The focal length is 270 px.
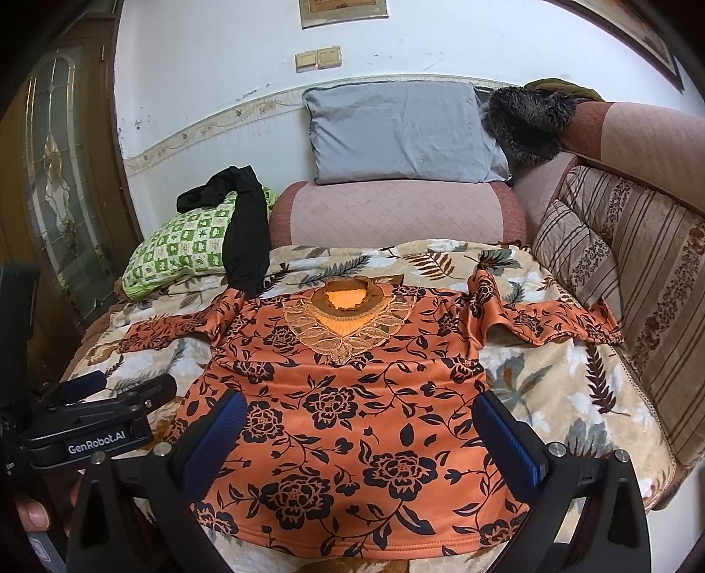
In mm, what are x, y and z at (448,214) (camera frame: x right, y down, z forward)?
(258, -270, 706)

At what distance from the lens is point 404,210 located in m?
0.73

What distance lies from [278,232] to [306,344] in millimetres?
451

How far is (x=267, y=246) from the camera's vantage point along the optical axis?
735mm

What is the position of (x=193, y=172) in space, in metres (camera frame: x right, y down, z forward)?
(-0.740, -0.620, 0.948)

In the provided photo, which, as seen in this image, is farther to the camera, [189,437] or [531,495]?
[189,437]

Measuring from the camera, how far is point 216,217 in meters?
0.68

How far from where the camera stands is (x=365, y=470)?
10.47 inches

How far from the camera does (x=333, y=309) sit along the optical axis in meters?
0.56

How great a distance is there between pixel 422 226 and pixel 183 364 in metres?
0.68

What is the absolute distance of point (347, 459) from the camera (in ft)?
0.93

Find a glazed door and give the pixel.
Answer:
(57, 176)

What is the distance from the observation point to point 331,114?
0.71 metres

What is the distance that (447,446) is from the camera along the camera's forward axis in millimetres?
282

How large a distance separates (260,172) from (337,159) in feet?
1.24

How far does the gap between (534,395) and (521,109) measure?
836mm

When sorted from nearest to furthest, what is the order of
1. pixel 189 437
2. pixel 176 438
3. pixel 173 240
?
pixel 189 437, pixel 176 438, pixel 173 240
